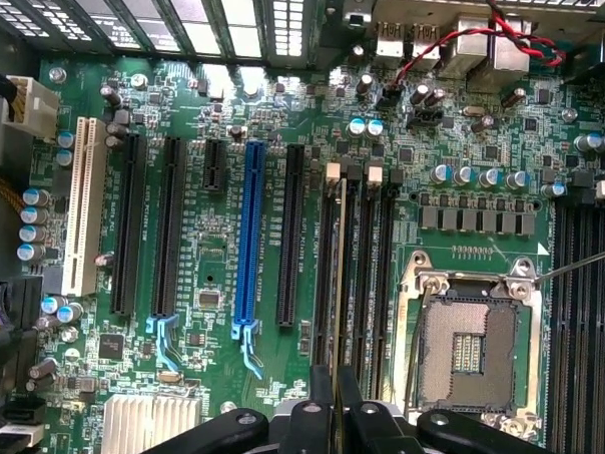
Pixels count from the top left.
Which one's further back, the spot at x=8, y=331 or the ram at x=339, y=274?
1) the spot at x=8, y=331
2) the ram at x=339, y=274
2)
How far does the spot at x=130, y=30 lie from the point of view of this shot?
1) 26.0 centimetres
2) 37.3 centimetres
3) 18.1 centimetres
3)
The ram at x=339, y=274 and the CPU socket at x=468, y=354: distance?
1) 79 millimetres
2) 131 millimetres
1)
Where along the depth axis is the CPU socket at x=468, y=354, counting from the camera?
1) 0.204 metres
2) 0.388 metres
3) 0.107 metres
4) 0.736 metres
1)
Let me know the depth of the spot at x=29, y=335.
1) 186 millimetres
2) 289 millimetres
1)
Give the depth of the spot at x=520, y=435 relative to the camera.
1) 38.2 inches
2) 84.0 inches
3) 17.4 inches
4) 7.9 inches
4)
